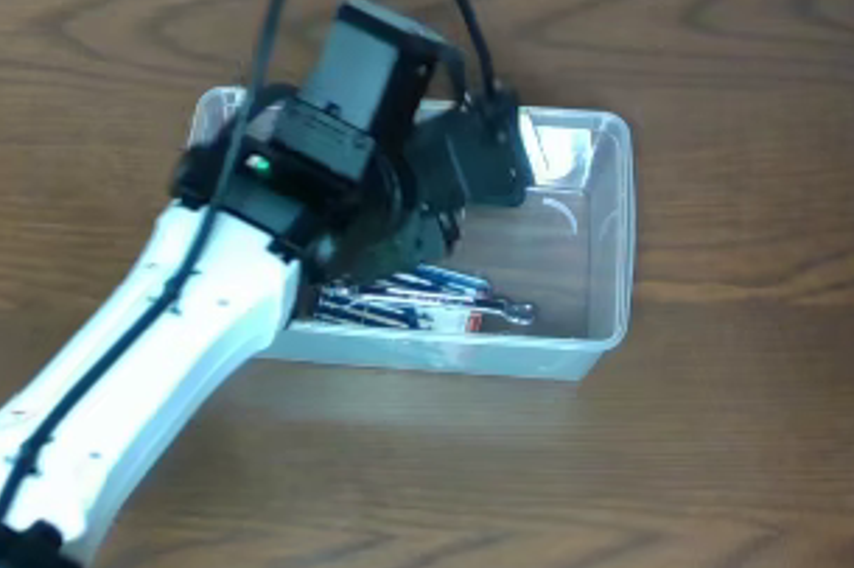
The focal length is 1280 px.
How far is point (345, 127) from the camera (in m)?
0.607
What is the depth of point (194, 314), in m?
0.520
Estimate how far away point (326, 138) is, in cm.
61.2
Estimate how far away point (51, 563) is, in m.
0.439
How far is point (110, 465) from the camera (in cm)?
47.8
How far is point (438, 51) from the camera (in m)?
0.620
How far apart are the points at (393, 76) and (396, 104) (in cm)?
1.8
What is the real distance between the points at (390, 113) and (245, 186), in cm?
9.9
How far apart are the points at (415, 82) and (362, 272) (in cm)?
15.5
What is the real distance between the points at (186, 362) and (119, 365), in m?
0.028
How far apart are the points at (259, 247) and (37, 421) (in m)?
0.127
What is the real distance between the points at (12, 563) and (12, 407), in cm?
6.9
